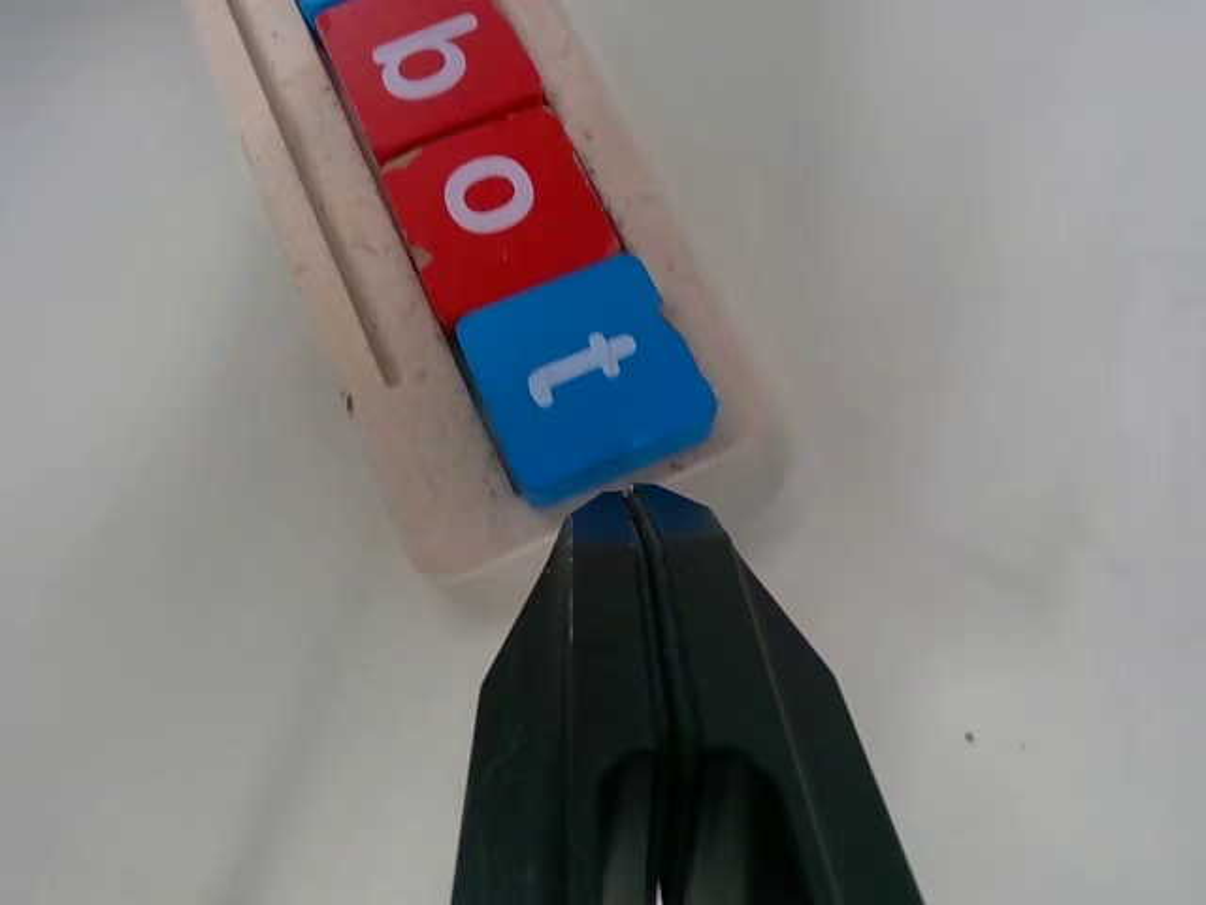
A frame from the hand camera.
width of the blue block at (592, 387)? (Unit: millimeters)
about 31 mm
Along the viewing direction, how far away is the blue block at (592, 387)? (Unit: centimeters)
about 10.9 cm
